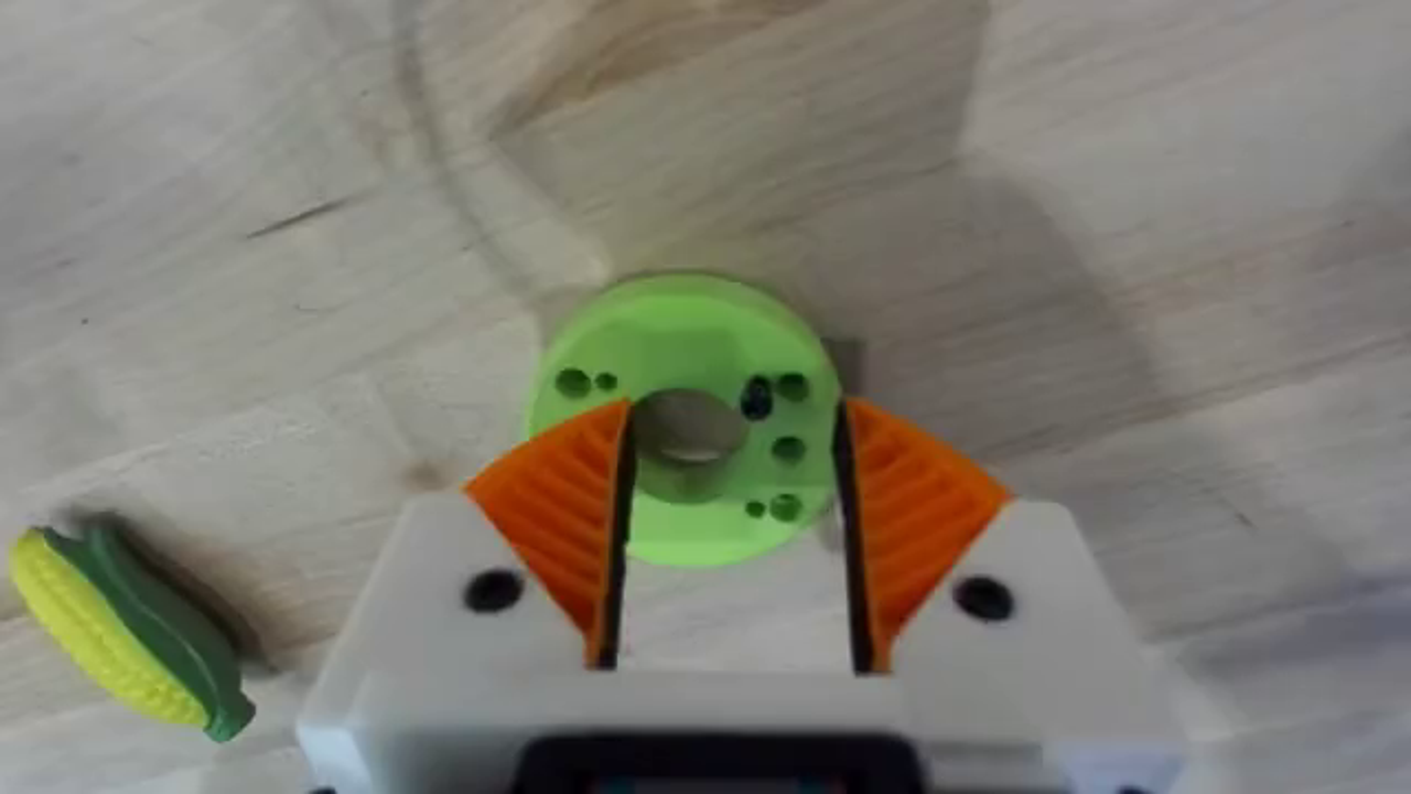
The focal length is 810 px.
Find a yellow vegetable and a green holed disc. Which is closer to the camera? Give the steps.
Yellow vegetable: at (122, 629), depth ~ 25.9 cm
Green holed disc: at (686, 331), depth ~ 20.4 cm
Comparison: 20.4 < 25.9
Answer: green holed disc
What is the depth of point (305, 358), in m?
0.24
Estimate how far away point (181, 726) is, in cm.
32.0
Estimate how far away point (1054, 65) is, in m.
0.19
